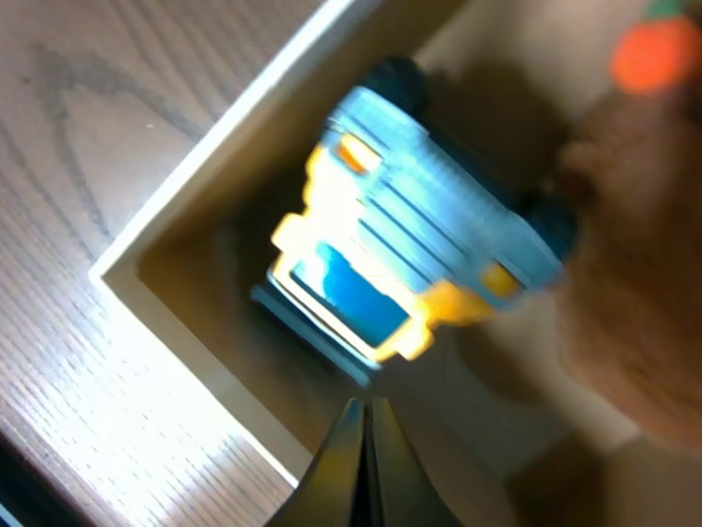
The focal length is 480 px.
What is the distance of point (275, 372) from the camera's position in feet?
0.454

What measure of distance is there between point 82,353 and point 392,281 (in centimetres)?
18.9

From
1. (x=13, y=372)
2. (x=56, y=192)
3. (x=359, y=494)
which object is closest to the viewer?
(x=359, y=494)

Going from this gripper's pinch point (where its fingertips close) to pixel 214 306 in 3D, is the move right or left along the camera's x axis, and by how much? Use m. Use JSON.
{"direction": "left", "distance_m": 0.042}

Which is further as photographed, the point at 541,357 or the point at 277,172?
the point at 541,357

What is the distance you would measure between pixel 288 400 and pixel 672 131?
0.407 ft

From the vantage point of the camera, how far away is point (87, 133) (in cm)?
21.2

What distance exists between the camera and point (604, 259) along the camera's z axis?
4.97 inches

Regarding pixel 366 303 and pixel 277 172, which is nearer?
pixel 366 303

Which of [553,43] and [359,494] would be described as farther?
[553,43]

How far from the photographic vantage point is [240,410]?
0.388ft

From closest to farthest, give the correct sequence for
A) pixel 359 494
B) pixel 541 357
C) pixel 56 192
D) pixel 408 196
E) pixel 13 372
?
pixel 359 494 < pixel 408 196 < pixel 541 357 < pixel 56 192 < pixel 13 372

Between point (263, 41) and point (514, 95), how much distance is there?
102 millimetres

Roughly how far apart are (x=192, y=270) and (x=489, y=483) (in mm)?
155

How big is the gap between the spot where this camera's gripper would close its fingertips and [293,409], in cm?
4.2

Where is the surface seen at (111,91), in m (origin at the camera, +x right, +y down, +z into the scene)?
(-0.103, -0.074, 0.206)

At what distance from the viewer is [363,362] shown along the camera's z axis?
0.140 m

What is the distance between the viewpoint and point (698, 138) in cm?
11.4

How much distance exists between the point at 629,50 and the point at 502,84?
52 mm

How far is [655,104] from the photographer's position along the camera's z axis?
0.406 feet

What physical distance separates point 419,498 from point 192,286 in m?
0.098

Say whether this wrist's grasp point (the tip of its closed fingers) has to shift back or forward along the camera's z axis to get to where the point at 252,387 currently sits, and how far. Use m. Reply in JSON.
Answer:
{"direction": "forward", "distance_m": 0.031}

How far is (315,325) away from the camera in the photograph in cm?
13.8

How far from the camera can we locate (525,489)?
21.2 cm

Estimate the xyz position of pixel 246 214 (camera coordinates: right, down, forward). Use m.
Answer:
(-0.041, -0.019, 0.187)

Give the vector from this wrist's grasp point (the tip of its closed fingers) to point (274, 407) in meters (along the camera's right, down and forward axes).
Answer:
(-0.022, 0.004, 0.032)

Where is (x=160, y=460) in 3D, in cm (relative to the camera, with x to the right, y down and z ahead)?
(-9.8, 10.1, 24.6)
